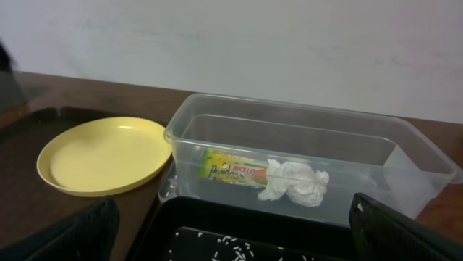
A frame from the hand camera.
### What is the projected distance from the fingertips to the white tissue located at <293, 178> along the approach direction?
about 14.1 centimeters

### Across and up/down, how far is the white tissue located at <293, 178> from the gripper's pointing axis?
right 6.9 centimeters, then down 8.5 centimeters

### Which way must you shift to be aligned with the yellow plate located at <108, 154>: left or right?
left

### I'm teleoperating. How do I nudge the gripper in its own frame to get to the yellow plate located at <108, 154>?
left 19.1 centimeters, then down 11.7 centimeters, then forward 24.4 centimeters

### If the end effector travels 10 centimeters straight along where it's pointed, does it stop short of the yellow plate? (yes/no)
yes

